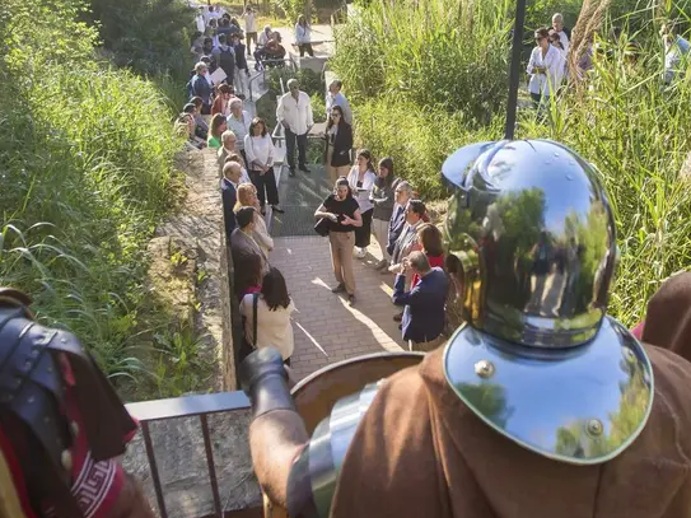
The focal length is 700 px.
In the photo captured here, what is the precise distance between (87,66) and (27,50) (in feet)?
6.80

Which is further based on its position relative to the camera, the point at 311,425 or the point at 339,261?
the point at 339,261

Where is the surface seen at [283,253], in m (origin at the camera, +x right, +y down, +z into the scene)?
(-0.71, -0.08, 8.28)

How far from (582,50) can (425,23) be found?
586 cm

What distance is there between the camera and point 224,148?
7.51m

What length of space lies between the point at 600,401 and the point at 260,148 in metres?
7.28

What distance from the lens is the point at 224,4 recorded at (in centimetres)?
3487

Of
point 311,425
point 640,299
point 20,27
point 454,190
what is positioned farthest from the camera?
point 20,27

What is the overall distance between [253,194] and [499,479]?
200 inches

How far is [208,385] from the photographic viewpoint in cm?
416

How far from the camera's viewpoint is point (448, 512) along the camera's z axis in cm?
107

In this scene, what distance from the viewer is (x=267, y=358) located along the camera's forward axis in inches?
68.4

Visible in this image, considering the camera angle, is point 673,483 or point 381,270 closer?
point 673,483

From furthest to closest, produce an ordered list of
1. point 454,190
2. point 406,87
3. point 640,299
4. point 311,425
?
1. point 406,87
2. point 640,299
3. point 311,425
4. point 454,190

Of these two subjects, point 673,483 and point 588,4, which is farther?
point 588,4

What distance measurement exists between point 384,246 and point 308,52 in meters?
10.3

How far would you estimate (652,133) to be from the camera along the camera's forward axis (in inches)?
187

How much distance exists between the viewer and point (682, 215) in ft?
13.9

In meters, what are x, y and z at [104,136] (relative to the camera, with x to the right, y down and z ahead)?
(-2.30, -1.20, 6.93)

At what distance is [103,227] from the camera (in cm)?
533

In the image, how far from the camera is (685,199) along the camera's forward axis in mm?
4101

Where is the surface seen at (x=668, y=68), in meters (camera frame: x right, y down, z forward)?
(2.59, -1.53, 5.29)

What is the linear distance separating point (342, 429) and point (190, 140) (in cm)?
827
